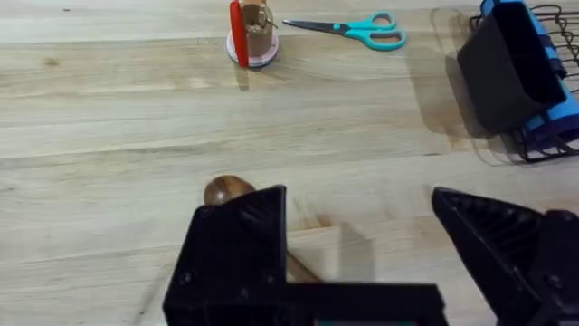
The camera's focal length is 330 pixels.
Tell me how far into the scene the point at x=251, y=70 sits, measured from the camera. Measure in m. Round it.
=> 0.52 m
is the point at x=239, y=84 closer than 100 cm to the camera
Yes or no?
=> Yes
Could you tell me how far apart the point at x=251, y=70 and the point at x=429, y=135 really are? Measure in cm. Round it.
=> 30 cm
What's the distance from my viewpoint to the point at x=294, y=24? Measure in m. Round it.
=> 0.56 m
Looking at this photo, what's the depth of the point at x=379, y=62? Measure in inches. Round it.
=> 22 in
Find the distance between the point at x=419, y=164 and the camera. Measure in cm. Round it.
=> 50 cm
